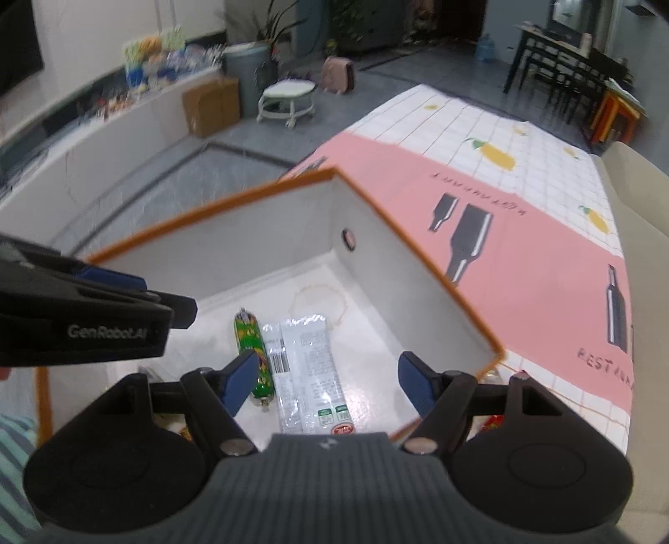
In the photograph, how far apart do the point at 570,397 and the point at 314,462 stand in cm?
34.1

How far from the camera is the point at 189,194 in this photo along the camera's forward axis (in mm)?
1083

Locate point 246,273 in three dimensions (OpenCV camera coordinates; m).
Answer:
(-0.086, -0.011, 0.314)

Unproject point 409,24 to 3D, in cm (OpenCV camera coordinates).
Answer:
(106.5, -346.7, 303.0)

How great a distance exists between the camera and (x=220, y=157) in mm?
1236

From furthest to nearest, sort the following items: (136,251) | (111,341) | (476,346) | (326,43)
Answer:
(326,43), (136,251), (476,346), (111,341)

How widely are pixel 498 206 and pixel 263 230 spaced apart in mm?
362

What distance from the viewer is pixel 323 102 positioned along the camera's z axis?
63.77 inches

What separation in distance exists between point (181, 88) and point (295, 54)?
4.534 ft

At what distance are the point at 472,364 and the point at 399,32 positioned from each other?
4021mm

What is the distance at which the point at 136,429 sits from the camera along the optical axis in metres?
0.055

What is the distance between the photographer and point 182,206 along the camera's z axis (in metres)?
1.044

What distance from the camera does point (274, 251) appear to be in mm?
313

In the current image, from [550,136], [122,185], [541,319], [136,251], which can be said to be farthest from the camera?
[122,185]

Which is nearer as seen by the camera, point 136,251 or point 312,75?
point 136,251

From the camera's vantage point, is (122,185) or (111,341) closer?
(111,341)

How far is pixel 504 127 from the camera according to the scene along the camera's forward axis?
63.9cm

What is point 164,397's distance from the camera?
0.262 ft

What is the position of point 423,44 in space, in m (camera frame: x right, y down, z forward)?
(1.331, -3.393, 3.353)

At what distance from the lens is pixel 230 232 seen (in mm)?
265

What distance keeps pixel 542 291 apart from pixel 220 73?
173.9 centimetres

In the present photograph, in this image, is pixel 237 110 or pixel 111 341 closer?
pixel 111 341

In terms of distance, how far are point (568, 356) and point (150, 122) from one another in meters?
1.660
